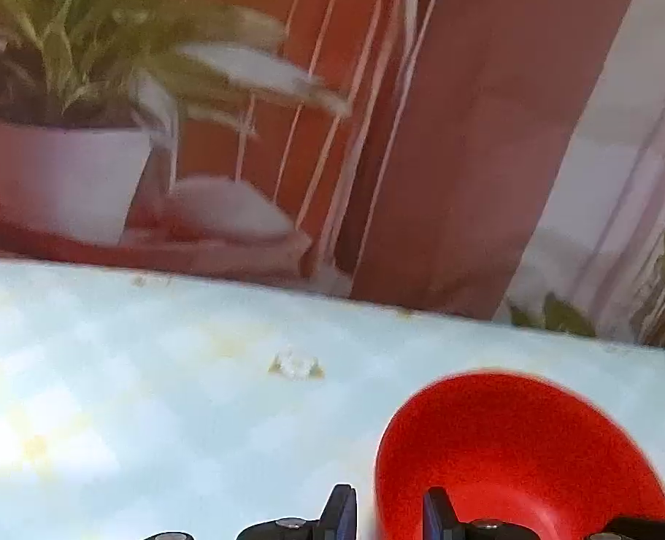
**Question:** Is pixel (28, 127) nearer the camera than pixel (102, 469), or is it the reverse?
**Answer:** Pixel (102, 469).

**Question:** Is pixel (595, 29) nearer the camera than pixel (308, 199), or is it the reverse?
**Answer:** Pixel (595, 29).

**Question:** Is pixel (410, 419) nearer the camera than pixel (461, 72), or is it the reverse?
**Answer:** Pixel (410, 419).

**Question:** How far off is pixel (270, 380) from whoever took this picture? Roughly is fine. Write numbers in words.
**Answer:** Twenty-six centimetres.

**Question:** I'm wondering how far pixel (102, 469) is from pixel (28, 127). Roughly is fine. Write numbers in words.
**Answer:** Twenty-five centimetres.

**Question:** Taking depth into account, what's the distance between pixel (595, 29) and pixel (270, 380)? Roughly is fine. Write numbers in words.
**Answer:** Twenty-seven centimetres.

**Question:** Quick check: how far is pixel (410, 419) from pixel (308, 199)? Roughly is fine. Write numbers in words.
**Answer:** Twenty-one centimetres.

